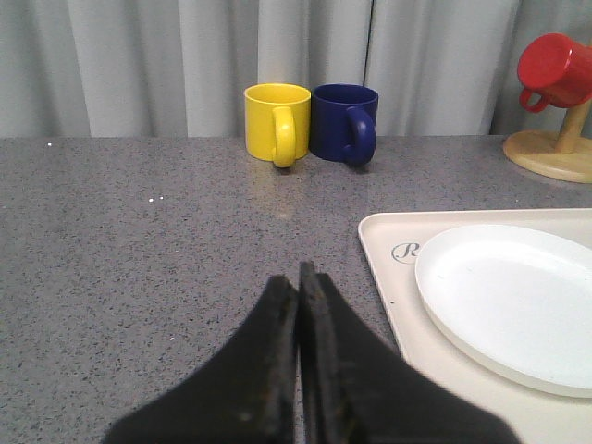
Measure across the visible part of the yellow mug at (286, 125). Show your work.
Actual size ~ 8.4 cm
Edges: (245, 125), (309, 125)
Apparent size = 309 - 245 = 64 px
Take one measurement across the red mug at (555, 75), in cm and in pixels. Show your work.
Actual size ~ 8.3 cm
Edges: (555, 33), (555, 105)
Apparent size = 105 - 33 = 72 px
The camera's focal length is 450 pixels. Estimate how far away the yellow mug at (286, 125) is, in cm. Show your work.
Distance = focal length * actual size / apparent size = 450 * 8.4 / 64 = 59.1 cm
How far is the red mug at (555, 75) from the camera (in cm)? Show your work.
Distance = focal length * actual size / apparent size = 450 * 8.3 / 72 = 51.9 cm
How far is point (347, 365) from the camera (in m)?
0.074
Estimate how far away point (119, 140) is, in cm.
65.3
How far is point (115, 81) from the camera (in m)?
0.625
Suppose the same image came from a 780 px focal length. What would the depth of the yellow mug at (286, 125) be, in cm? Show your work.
Distance = focal length * actual size / apparent size = 780 * 8.4 / 64 = 102.4 cm
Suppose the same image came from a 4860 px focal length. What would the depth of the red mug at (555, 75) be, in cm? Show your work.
Distance = focal length * actual size / apparent size = 4860 * 8.3 / 72 = 560.2 cm
